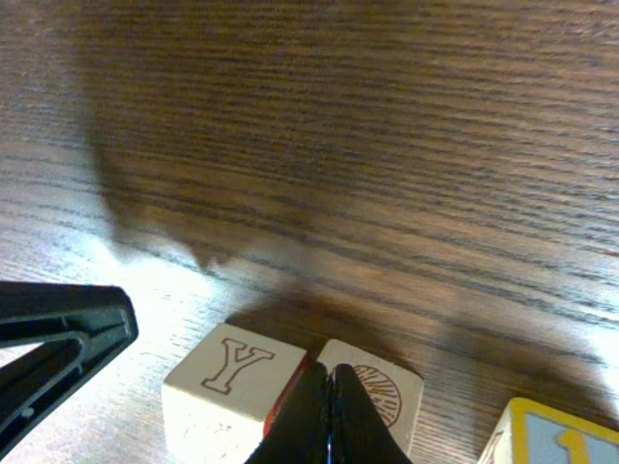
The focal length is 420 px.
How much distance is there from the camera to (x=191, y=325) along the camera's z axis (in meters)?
0.14

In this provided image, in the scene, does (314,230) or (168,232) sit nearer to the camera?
(314,230)

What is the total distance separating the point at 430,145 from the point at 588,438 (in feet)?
0.26

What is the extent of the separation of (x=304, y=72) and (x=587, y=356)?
0.312ft

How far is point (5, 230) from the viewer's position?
16.4cm

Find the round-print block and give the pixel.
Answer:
(373, 386)

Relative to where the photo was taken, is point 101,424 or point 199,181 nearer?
point 199,181

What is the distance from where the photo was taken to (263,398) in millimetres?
110

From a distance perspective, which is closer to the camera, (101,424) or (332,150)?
(332,150)

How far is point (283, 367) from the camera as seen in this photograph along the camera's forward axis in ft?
0.39

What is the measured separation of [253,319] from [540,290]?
82 millimetres

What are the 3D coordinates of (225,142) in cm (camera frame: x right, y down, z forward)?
(-2.2, -2.4, 11.3)

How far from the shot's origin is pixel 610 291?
0.09 meters

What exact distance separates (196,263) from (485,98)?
0.310 feet

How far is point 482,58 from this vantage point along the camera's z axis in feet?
0.27

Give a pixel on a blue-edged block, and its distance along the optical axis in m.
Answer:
[559,444], 0.095 m

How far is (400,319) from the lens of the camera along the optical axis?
0.11 metres

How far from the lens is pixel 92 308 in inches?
4.35

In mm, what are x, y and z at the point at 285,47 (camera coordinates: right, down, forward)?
(-5, -43, 97)
